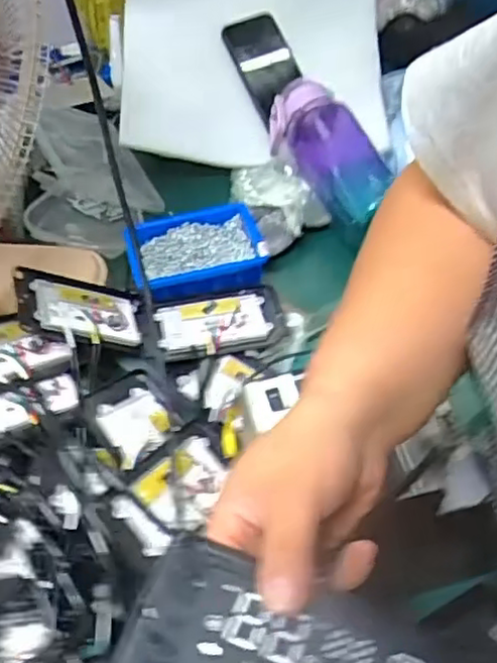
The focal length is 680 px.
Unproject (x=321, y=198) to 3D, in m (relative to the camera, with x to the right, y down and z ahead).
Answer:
(0.091, -0.168, 0.865)

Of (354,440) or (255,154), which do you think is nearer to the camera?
(354,440)

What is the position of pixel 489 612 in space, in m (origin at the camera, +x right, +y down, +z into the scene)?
(0.199, 0.232, 0.580)

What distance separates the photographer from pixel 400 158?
0.89 m

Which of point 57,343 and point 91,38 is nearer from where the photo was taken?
point 57,343

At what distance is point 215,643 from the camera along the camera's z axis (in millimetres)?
298

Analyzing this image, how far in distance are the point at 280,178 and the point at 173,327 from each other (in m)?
0.23

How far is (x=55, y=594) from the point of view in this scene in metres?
0.56

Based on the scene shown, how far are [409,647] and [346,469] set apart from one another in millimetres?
301

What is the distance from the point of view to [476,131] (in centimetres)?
35.3

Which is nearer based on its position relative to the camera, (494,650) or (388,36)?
(494,650)

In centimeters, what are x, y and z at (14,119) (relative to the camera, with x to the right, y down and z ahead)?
(-23.3, -21.1, 67.0)

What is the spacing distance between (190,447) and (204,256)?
241 millimetres

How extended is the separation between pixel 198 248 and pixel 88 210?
18.8cm

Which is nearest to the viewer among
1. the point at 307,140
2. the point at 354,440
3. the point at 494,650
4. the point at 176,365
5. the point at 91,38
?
the point at 354,440

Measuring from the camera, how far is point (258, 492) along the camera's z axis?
33.9 centimetres

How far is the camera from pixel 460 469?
0.58m

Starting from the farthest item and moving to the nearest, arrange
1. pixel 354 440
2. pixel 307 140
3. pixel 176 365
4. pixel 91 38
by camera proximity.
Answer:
pixel 91 38
pixel 307 140
pixel 176 365
pixel 354 440

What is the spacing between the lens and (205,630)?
0.984 ft

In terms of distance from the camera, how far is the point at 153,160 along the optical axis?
0.88 m

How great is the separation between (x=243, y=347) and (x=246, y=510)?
396 millimetres

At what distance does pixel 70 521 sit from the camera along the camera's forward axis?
0.57m

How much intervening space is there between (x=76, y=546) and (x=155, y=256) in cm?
34.7
